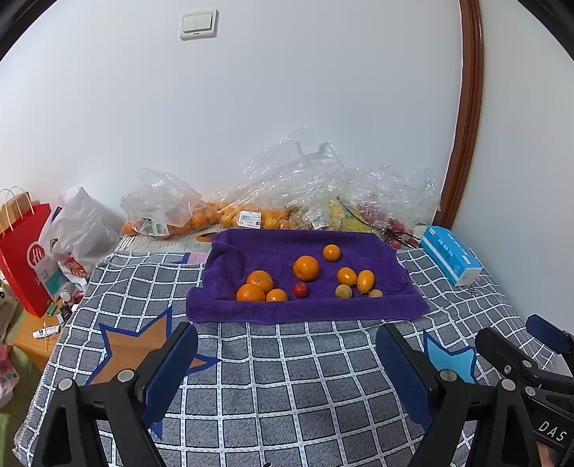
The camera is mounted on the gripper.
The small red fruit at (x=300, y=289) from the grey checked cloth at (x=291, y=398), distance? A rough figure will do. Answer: 177 millimetres.
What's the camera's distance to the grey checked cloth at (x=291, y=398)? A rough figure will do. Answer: 225 millimetres.
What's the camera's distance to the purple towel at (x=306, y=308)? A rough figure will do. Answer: 327 millimetres.
